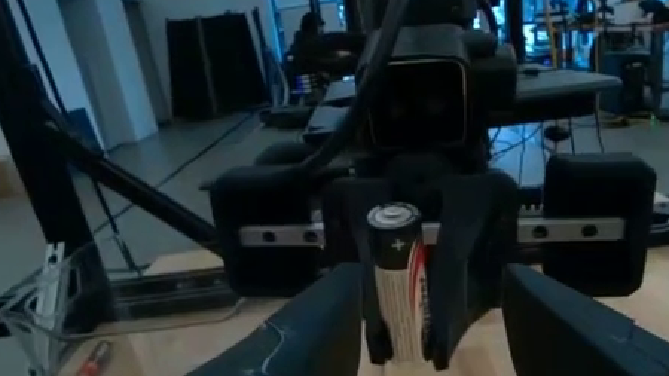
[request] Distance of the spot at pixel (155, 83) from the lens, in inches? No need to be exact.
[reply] 234
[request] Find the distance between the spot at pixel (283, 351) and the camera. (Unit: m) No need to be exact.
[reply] 0.07
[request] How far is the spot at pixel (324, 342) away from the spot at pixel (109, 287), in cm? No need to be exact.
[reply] 58
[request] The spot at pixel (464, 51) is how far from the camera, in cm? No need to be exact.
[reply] 21
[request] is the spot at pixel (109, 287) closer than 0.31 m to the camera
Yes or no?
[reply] No
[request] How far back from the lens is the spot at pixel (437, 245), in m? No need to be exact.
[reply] 0.17
